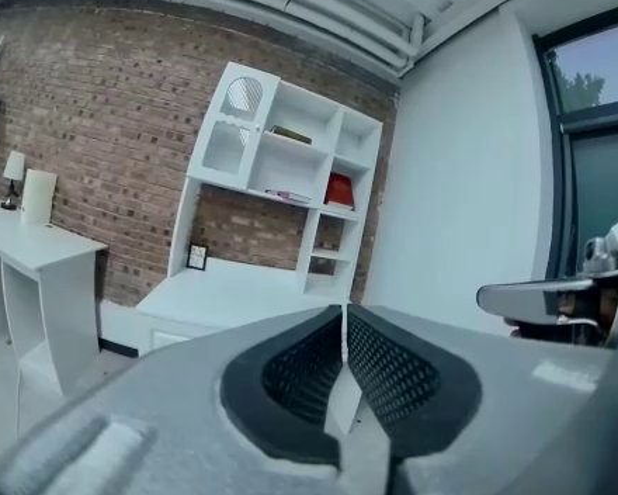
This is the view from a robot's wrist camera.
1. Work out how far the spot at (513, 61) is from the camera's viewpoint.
0.507 metres from the camera.
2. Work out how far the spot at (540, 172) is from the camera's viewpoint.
0.523 metres from the camera.
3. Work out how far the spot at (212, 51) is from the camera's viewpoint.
1.063 metres from the camera.
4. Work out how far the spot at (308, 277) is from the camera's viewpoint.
1.476 metres from the camera.
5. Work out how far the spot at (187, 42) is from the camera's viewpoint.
1.001 metres from the camera.
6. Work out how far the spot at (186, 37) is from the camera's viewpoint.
0.985 metres from the camera.
